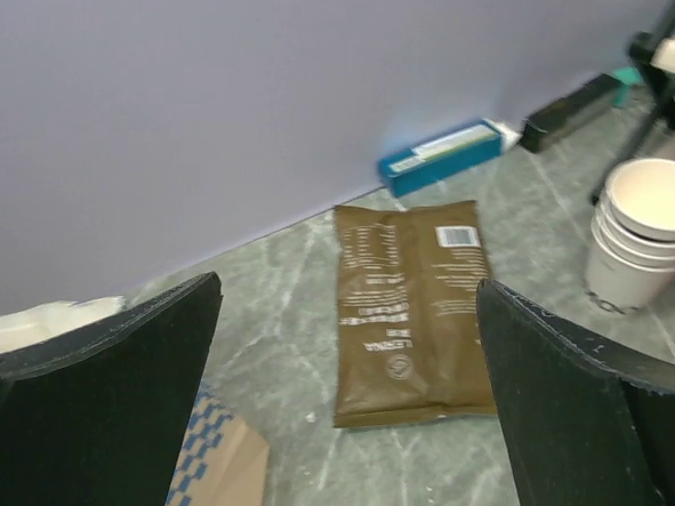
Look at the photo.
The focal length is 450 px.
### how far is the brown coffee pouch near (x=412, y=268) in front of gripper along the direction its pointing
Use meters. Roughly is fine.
~0.23 m

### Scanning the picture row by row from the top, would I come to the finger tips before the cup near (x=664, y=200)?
no

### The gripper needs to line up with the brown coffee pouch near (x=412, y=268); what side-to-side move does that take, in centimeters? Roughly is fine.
6 cm right

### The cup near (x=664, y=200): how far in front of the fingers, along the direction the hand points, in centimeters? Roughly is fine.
~20 cm

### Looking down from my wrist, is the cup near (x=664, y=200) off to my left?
no

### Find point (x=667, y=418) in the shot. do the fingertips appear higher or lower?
higher

